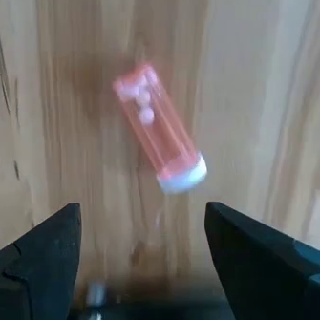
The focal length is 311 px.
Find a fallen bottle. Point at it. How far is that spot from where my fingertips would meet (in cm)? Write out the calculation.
Where the fingertips would meet: at (148, 214), depth ≈ 10.9 cm
Fallen bottle: at (160, 128), depth ≈ 17.3 cm
Ahead = object depth - fingertip depth = 17.3 - 10.9 = 6.4 cm
Right of the fingertips ≈ 1.2 cm
Down from the fingertips ≈ -3.7 cm
Distance = √(ahead² + right² + down²) = √(6.4² + 1.2² + (-3.7)²) = 7.5 cm
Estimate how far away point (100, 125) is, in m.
0.17
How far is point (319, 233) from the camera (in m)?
0.20
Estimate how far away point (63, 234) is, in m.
0.08
